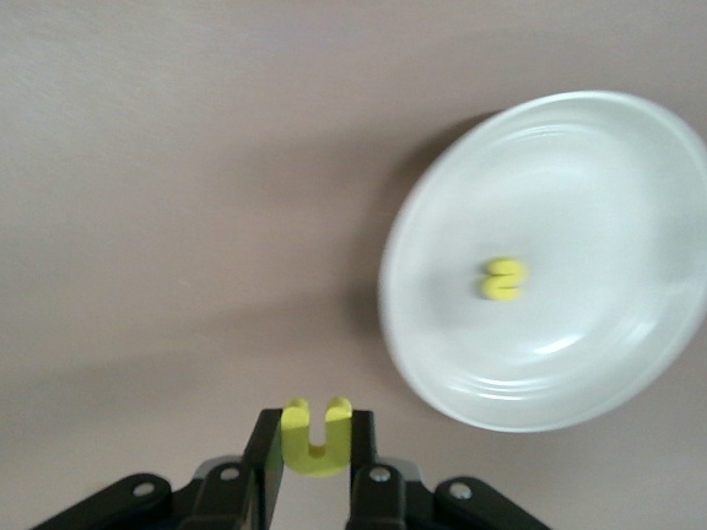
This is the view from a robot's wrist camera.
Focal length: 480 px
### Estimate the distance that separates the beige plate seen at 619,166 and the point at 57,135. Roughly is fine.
30 cm.

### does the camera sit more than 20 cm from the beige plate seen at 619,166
Yes.

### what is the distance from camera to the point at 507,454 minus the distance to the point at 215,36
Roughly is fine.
11 cm.

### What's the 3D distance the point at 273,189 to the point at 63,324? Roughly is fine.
14 cm.

